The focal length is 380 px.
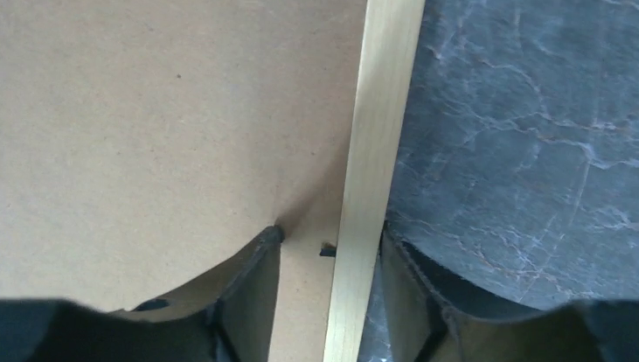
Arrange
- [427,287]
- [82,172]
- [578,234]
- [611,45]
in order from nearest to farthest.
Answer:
1. [427,287]
2. [611,45]
3. [578,234]
4. [82,172]

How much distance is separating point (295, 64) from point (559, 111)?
0.283ft

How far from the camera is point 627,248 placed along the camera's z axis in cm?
13.2

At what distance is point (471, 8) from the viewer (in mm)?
111

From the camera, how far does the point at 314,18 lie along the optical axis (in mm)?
118

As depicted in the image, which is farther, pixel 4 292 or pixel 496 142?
pixel 4 292

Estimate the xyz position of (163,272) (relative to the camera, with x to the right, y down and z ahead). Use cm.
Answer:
(-7.4, 4.4, 18.2)

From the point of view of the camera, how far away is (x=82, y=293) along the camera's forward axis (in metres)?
0.20

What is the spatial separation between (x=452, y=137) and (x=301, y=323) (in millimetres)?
115

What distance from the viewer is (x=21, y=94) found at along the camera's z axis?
0.15 metres

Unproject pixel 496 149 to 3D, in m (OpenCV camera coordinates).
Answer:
(0.061, -0.011, 0.127)

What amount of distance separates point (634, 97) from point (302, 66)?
0.338 feet

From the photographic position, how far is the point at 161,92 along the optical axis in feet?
0.46

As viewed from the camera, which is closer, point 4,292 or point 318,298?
point 318,298

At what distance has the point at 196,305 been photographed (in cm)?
7.2

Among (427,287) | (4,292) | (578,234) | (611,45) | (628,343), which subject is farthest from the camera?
(4,292)

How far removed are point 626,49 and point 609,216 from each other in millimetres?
57

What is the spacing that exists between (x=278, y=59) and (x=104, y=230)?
0.12 metres

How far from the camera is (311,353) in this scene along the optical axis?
0.631 ft

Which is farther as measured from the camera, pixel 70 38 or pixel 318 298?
pixel 318 298

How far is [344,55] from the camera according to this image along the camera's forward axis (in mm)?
121

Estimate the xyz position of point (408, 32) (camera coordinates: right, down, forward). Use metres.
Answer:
(0.027, -0.044, 0.113)

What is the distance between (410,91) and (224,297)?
0.286ft
